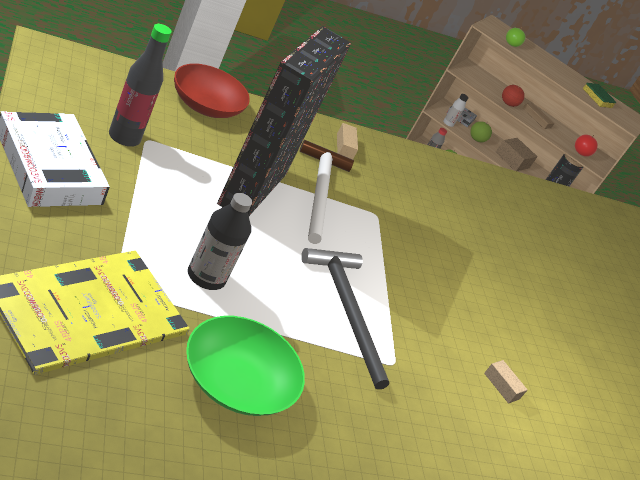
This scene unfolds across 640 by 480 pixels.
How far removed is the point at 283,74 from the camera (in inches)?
58.62

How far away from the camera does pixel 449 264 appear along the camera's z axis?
1821mm

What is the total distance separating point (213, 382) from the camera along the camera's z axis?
1345 mm

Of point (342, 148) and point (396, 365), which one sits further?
point (342, 148)

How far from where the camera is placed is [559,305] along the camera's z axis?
6.147 feet

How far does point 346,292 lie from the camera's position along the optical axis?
158.7cm

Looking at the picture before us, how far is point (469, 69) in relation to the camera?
10.950 ft

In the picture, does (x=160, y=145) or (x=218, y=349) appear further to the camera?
(x=160, y=145)

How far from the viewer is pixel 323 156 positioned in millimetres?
1879

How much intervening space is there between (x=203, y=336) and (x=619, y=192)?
3.44 m

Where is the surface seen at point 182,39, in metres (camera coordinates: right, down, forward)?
(-0.402, -0.585, 2.726)

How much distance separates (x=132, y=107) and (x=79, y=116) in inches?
4.84

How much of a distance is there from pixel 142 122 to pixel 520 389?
0.80 meters

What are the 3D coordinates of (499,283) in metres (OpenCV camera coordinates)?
(0.354, 0.086, 1.844)

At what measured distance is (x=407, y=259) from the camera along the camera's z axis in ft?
5.83

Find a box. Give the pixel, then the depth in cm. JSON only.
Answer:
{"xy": [347, 141], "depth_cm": 194.2}

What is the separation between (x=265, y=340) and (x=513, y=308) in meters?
0.59
